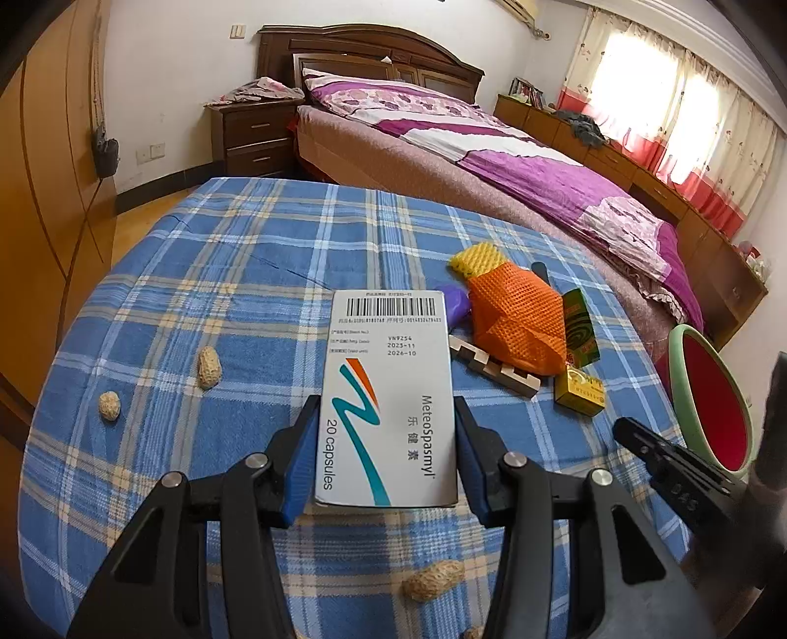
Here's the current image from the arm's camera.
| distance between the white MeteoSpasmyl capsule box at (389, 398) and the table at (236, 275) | 177 millimeters |
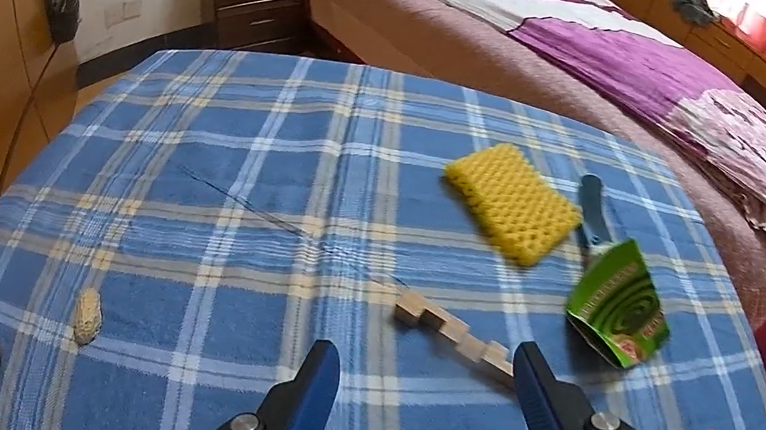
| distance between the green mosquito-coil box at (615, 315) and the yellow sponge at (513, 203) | 88 millimeters |
